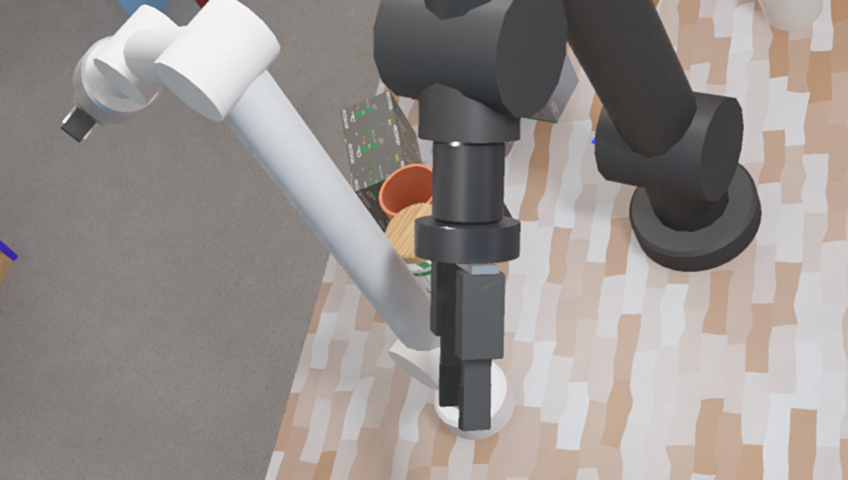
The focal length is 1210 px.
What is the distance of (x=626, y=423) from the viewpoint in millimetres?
1118

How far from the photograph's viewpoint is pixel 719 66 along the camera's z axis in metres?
1.315

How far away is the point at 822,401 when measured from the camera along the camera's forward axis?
105.9cm

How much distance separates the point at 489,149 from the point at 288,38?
2151 millimetres

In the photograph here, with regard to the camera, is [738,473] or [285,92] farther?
[285,92]

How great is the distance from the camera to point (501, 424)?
1156mm

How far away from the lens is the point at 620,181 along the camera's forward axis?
1127 millimetres

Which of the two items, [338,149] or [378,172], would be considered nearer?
[378,172]

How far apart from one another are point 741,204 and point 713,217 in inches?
1.23

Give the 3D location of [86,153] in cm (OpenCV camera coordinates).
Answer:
(-83.2, -21.3, 297.7)

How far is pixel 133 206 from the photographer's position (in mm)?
2799

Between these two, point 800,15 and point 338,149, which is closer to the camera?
point 800,15

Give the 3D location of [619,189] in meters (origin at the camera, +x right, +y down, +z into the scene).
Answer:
(0.206, -0.053, 1.272)

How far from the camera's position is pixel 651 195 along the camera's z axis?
3.756 ft

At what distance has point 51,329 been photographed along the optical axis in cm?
267.1

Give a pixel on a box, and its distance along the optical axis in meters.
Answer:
(377, 148), 1.325 meters

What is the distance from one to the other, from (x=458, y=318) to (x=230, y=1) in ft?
0.885

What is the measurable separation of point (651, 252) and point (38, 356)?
1819 millimetres
